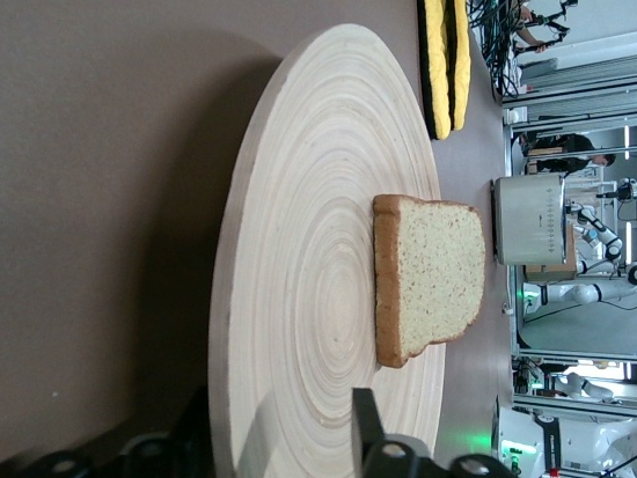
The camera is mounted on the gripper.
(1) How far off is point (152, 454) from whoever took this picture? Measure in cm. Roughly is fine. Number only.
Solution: 11
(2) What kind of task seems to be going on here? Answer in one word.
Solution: Manipulation
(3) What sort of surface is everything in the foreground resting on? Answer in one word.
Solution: Table
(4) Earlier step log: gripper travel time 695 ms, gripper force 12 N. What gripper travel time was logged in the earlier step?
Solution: The logged gripper travel time was 695 ms.
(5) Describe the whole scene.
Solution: A slice of bread with a brown crust sits on a round, pale wooden board with ring patterns, and dark gripper parts show at the edge of the view. A yellow and black item and a pale toaster-like appliance are also nearby. The picture is turned sideways, and white robot arms, metal frames and a person can be seen in the background.
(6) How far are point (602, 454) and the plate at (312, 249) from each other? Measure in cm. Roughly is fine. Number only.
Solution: 115
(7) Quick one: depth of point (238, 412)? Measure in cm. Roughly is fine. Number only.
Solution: 13
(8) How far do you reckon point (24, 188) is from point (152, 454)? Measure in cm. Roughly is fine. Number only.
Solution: 8
